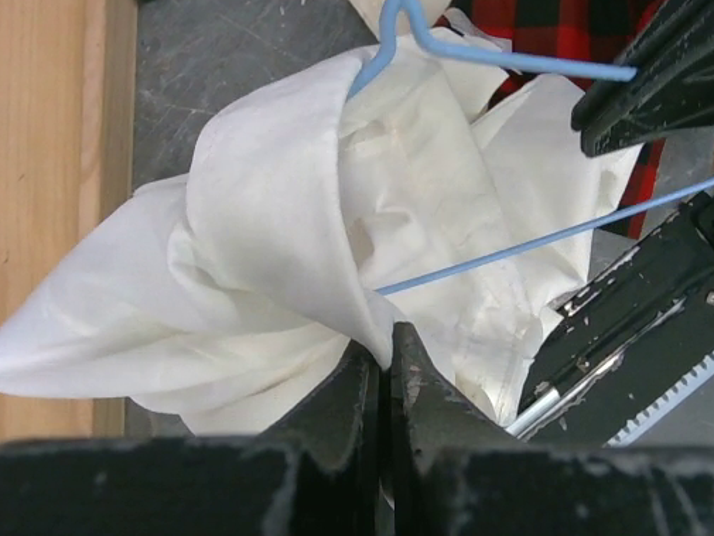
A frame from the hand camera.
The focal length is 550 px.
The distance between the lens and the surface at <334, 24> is 48.1 centimeters.
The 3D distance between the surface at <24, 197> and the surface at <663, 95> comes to 50.1 centimeters.
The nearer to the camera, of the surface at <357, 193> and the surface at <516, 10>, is the surface at <357, 193>.
